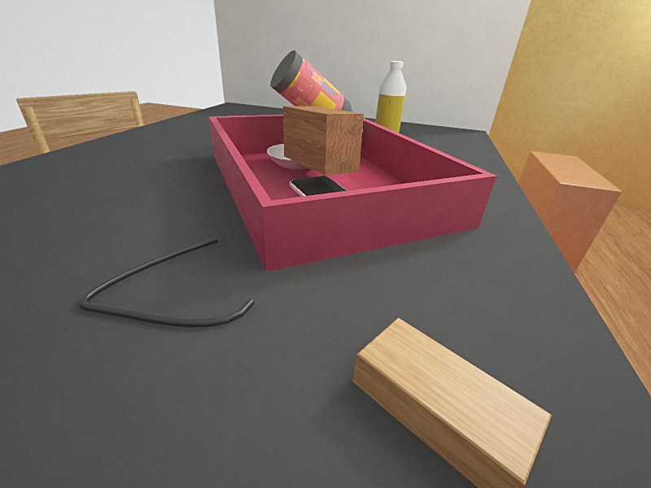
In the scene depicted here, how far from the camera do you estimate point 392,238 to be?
0.393m

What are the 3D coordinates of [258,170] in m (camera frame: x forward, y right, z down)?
(0.585, -0.121, -0.132)

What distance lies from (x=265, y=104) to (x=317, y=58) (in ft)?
0.773

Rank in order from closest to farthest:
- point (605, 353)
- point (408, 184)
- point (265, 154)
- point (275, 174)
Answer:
point (605, 353), point (408, 184), point (275, 174), point (265, 154)

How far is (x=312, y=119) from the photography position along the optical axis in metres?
0.465

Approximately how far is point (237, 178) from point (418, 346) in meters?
0.302

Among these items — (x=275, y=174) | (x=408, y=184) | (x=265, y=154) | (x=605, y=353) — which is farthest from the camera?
(x=265, y=154)

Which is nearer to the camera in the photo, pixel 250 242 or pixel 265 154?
pixel 250 242

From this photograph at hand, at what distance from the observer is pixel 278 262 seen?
1.121 ft

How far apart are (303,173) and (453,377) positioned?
448mm

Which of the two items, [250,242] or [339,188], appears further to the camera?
[339,188]

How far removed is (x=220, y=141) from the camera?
0.504m

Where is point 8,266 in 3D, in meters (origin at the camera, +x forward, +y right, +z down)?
(0.326, -0.318, 0.022)

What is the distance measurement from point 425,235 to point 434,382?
9.42 inches

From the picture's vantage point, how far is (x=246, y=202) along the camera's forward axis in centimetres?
38.3

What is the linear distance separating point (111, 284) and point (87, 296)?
2.3 centimetres

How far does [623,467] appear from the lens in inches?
7.77

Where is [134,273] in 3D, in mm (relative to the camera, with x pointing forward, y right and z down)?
(324, -190, 30)

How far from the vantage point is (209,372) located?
237mm

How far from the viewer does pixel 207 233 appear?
0.400 meters

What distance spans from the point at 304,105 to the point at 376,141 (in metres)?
0.152

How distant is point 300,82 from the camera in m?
0.538
